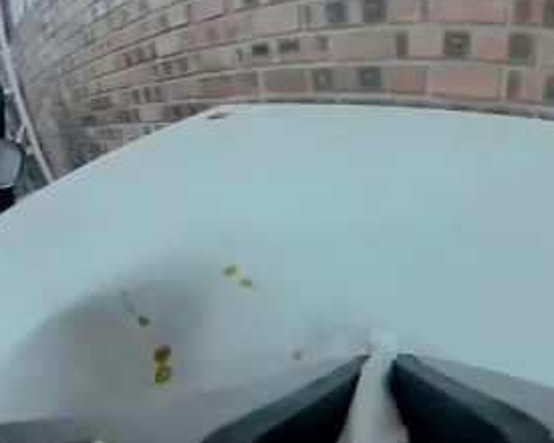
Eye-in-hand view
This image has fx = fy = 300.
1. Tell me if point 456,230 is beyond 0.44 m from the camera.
Nope
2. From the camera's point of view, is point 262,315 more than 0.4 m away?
Nope
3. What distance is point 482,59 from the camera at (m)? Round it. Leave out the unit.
0.35
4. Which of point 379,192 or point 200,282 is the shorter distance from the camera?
point 200,282
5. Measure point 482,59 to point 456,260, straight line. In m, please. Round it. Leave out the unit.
0.39
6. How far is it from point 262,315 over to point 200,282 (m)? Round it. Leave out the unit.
0.05
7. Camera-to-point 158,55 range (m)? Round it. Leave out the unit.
0.80
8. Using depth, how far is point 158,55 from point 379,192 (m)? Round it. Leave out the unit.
0.82
